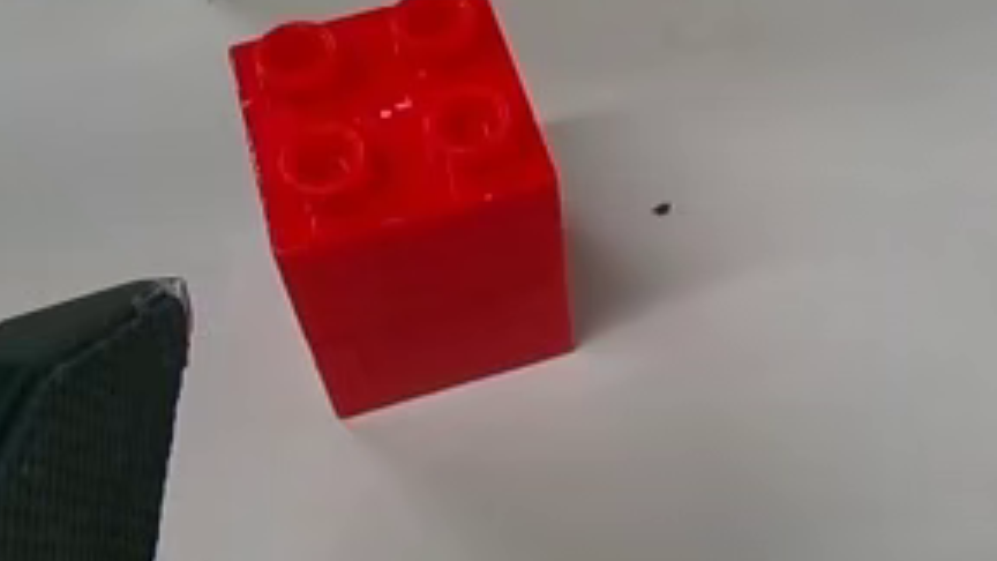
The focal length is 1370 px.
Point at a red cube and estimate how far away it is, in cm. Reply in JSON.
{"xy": [403, 171], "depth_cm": 14.3}
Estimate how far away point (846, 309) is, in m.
0.17
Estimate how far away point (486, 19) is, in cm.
15.4
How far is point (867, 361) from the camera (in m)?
0.16
